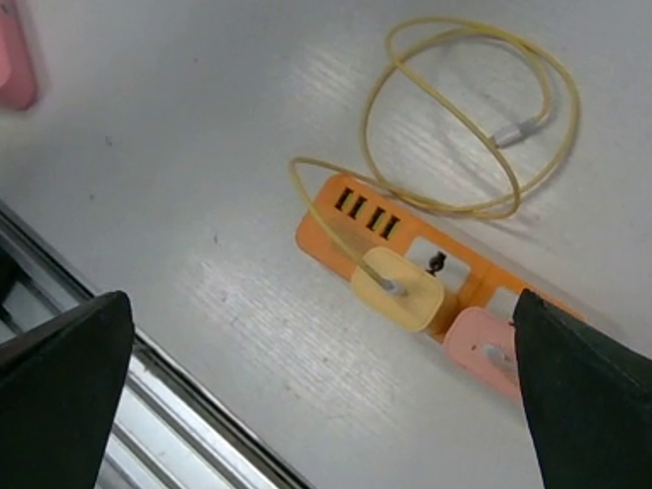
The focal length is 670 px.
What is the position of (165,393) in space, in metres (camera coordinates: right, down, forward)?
(-0.100, 0.093, 0.423)

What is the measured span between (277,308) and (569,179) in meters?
0.183

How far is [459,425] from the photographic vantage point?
0.359 metres

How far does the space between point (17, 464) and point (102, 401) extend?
3.5cm

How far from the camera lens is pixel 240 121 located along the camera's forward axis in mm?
434

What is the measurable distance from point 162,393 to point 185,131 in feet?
0.560

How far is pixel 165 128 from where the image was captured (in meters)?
0.454

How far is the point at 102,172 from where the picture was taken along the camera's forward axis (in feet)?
1.533

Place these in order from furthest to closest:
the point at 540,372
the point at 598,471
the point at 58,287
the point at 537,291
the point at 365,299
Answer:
the point at 58,287 → the point at 537,291 → the point at 365,299 → the point at 540,372 → the point at 598,471

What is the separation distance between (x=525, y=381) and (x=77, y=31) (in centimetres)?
46.0

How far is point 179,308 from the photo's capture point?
43.0cm

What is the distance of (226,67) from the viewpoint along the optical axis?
44.4cm

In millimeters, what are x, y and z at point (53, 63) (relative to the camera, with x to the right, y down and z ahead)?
(-203, -135, 498)

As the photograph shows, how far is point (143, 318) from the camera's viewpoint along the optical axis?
43.9 cm

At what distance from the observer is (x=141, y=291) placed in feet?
1.451

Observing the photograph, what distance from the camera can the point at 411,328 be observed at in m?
0.301

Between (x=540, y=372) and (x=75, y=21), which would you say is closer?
(x=540, y=372)

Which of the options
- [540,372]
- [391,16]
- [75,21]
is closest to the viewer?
[540,372]

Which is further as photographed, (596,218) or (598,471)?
(596,218)

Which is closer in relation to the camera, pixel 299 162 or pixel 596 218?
pixel 596 218

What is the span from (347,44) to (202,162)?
4.73 inches

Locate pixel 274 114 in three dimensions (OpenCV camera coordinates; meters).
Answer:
(-0.033, -0.083, 0.426)

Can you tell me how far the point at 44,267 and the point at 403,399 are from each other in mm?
269
